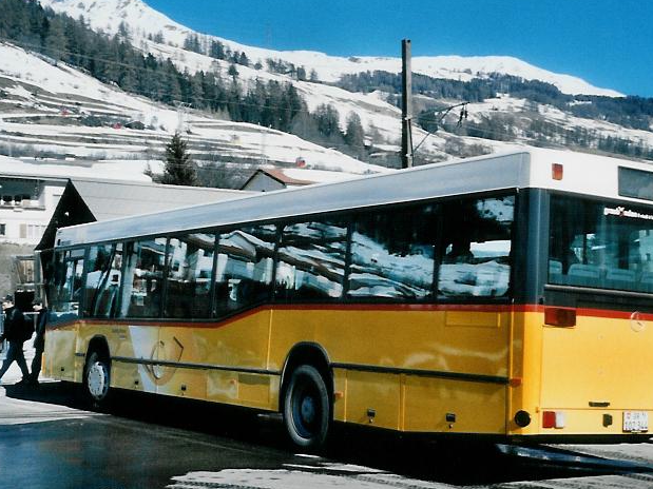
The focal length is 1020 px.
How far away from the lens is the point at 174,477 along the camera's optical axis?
9448 mm

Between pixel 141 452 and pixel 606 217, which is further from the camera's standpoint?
pixel 141 452

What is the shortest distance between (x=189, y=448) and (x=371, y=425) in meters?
2.52

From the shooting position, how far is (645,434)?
937 centimetres

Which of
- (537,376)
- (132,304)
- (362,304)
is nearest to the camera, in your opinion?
(537,376)

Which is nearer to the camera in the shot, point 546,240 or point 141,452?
point 546,240

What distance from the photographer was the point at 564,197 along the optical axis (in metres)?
9.02

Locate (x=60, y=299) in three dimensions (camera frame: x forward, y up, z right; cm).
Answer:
(1792, -96, -462)

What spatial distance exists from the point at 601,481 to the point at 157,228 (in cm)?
764

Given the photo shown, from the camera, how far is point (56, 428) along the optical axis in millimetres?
13621

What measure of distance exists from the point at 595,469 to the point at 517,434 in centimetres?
241

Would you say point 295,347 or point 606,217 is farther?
point 295,347

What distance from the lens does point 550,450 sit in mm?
12057

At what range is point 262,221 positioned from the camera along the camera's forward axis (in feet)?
40.5

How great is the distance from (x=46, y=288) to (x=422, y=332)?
1083cm

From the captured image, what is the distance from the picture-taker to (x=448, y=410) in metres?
9.29

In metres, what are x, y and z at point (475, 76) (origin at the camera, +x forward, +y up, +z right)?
(24.35, 4.01, 3.55)

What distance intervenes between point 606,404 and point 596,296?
0.97 meters

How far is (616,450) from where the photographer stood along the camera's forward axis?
1240 centimetres

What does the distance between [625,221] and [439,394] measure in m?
2.35

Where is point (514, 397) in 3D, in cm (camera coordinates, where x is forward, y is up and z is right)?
(866, -130, 160)

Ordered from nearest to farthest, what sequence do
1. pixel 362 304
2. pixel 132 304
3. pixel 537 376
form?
pixel 537 376, pixel 362 304, pixel 132 304

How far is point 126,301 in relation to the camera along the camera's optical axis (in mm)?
15549
